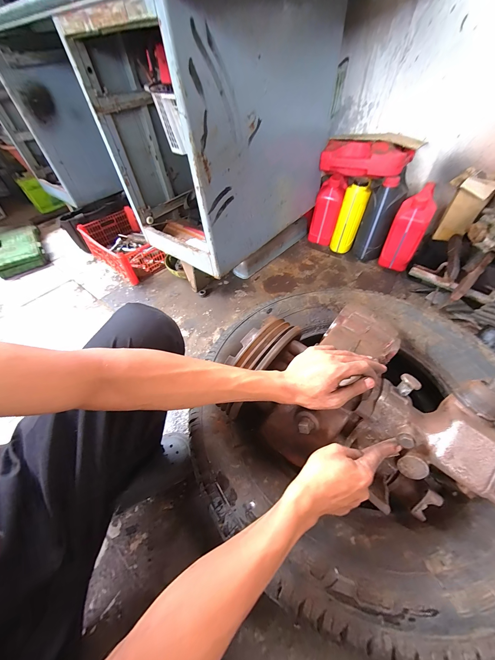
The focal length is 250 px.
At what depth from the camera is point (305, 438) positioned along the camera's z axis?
38.8cm

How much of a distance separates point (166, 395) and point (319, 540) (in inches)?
12.57

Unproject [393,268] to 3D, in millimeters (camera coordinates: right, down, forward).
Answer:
(595, -249, 1000)

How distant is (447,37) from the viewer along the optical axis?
0.711 meters

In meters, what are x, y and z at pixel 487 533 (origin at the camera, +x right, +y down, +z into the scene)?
(0.353, 0.299, 0.361)

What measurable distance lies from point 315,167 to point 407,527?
106.8 centimetres

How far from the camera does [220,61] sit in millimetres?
493

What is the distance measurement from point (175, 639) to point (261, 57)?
3.208 ft

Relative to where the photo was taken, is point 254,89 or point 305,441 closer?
point 305,441

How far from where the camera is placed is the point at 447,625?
0.302m

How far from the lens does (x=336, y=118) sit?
95.1cm

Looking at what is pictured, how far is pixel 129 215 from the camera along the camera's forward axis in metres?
1.242

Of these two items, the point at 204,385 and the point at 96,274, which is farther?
the point at 96,274

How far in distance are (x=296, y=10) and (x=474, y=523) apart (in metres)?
1.076

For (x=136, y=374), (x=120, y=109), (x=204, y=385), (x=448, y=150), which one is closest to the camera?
(x=136, y=374)

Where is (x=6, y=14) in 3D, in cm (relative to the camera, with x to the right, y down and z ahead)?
(-58.1, -76.0, 59.1)

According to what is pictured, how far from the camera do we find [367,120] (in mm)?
925

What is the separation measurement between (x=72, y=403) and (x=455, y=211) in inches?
46.76

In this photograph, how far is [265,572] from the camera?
0.265m

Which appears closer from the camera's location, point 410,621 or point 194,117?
point 410,621

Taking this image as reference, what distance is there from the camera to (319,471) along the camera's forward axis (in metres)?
0.311

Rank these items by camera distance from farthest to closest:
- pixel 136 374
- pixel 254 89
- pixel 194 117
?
pixel 254 89 → pixel 194 117 → pixel 136 374

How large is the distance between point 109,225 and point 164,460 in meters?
1.166
